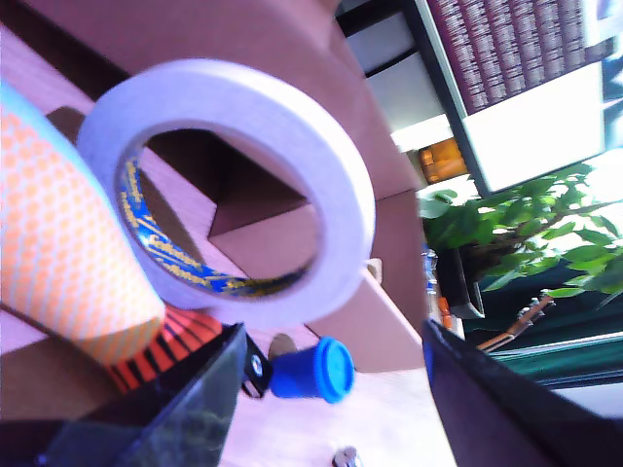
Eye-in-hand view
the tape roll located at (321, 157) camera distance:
12.9 cm
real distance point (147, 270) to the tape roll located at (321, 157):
10.0 cm
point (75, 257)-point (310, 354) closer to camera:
Point (75, 257)
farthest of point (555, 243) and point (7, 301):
Point (555, 243)
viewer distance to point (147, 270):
18.6 cm
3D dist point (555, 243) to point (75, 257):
72.3 cm
